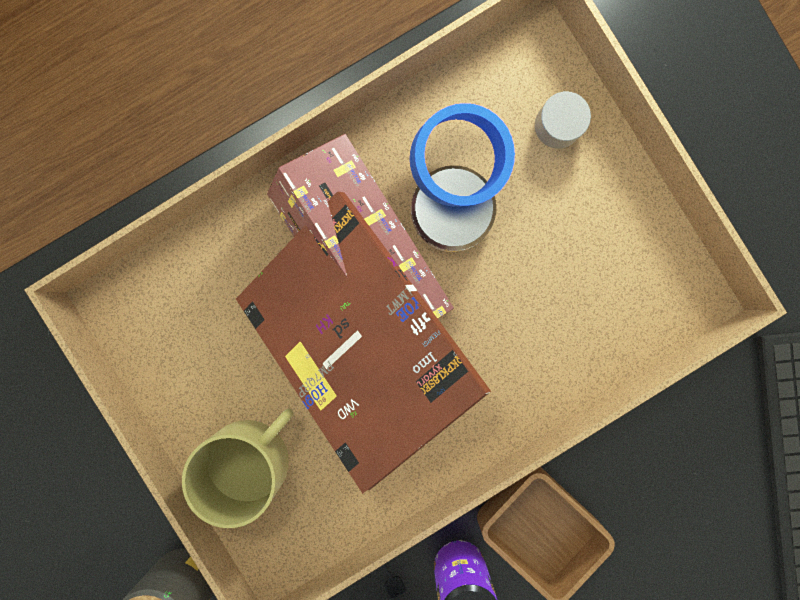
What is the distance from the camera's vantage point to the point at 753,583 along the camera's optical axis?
81.5cm

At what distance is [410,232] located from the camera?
2.663 ft

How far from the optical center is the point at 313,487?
0.812 meters

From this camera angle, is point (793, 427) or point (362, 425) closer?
point (362, 425)

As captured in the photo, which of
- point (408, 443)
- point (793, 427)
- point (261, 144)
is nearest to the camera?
point (408, 443)

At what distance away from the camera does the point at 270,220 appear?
0.812 m

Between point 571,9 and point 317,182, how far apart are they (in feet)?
1.018

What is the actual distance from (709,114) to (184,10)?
3.758ft

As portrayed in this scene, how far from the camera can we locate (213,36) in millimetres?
1580

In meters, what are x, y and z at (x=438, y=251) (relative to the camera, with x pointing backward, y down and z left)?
(-0.812, -0.050, -0.040)

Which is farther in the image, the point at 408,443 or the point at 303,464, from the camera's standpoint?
the point at 303,464

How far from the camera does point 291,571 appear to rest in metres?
0.812

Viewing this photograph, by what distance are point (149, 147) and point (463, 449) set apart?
1064mm

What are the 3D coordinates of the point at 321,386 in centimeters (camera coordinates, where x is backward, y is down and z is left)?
(-73.2, 8.1, 7.3)

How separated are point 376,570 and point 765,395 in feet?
1.448

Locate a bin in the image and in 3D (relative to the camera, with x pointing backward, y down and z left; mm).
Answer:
(545,534), at (-812, 243, -151)

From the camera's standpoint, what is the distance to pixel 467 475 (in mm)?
812

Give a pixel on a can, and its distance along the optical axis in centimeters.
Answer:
(453, 220), 77.7 centimeters

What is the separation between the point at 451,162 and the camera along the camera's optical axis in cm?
81.1
